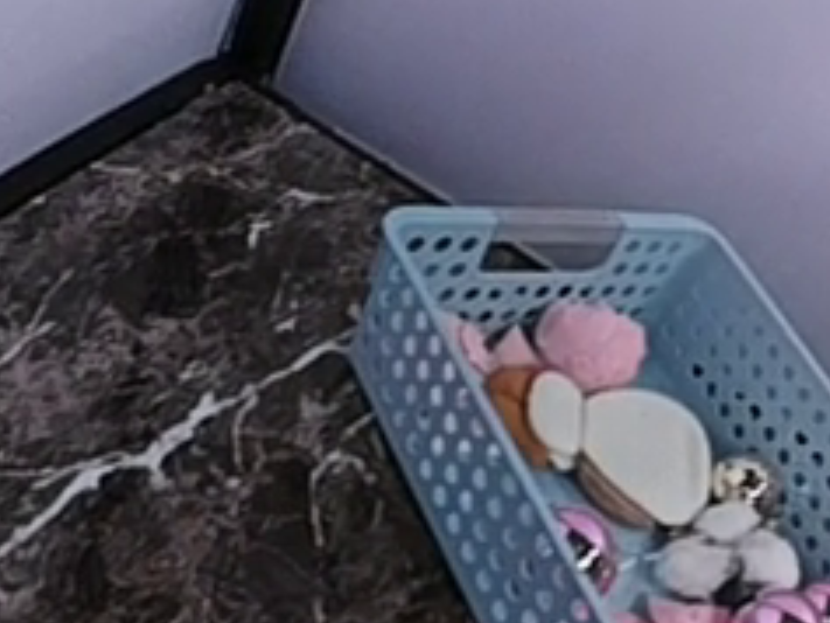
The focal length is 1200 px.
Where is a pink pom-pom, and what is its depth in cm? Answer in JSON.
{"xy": [583, 337], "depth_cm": 60.6}
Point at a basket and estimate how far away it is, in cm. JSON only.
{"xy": [492, 267], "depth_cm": 60.1}
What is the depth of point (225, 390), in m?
0.54
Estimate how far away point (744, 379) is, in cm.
62.6
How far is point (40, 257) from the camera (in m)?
0.55
